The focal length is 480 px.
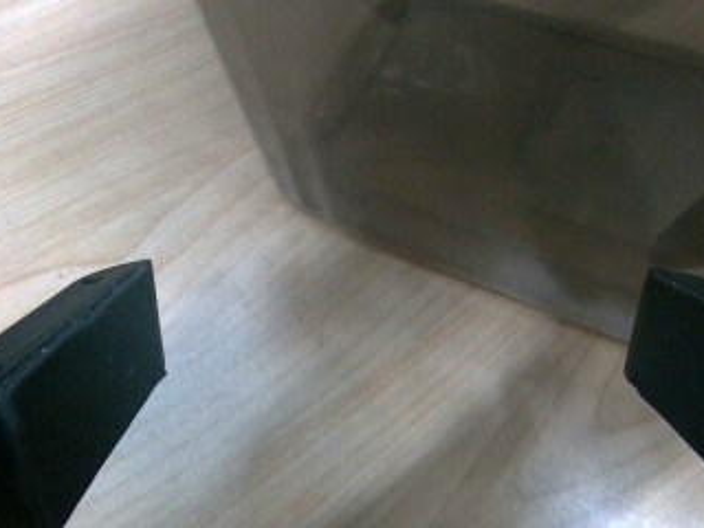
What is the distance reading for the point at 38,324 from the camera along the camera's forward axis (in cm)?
6.4

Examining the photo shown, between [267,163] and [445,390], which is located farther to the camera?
[267,163]

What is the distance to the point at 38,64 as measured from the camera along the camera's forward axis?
0.19 m

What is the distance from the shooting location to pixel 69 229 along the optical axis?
152 mm

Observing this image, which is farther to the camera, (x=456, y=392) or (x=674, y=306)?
(x=456, y=392)

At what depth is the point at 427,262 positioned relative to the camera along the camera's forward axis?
5.73 inches

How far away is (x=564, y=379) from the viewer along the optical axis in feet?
0.42

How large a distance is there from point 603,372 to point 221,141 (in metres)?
0.14

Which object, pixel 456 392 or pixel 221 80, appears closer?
pixel 456 392

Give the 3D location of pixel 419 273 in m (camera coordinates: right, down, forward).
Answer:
(0.020, 0.003, 0.144)

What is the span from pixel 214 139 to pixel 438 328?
0.10 m

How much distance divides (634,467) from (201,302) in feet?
0.41

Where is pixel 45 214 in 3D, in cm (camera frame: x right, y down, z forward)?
(-10.0, -1.6, 15.5)

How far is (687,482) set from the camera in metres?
0.12

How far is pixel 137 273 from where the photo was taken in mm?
79

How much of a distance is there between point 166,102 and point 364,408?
131mm

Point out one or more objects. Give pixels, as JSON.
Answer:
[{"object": "translucent box wall", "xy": [498, 141]}]

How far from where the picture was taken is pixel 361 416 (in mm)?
126
